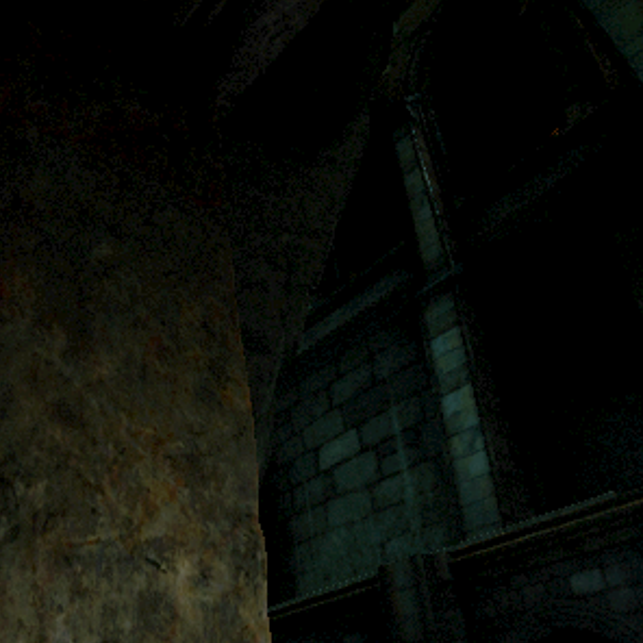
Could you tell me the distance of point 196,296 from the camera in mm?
1471

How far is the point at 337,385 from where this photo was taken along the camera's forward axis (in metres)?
14.4

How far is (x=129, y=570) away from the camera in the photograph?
99 cm

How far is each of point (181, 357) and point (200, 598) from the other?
0.47 m

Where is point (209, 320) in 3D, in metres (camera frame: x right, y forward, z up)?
(-0.23, 1.46, 0.00)

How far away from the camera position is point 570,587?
23.6 feet

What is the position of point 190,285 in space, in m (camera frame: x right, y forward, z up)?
(-0.28, 1.47, 0.07)

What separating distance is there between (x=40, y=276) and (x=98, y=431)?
300mm

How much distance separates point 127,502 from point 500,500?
9.57 metres

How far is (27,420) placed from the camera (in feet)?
3.29

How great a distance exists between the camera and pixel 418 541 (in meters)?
11.6

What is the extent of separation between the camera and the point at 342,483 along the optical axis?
13.3 metres

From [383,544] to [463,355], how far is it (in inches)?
137

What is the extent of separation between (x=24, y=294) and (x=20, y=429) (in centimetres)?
26

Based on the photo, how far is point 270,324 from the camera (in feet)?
11.0

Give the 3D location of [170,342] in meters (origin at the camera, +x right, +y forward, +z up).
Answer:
(-0.29, 1.34, -0.04)

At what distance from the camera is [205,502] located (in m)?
1.19
